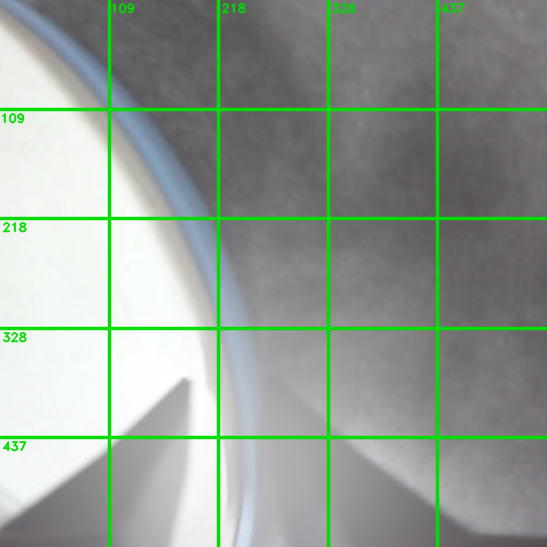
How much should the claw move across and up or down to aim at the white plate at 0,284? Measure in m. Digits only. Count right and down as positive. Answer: (-0.071, -0.010)
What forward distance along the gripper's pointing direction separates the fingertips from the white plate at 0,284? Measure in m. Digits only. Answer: 0.045
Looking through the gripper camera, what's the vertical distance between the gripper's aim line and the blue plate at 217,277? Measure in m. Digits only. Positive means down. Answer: -0.028
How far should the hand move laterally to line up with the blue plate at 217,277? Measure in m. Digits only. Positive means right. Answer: -0.003
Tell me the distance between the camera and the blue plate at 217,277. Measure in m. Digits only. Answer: 0.117
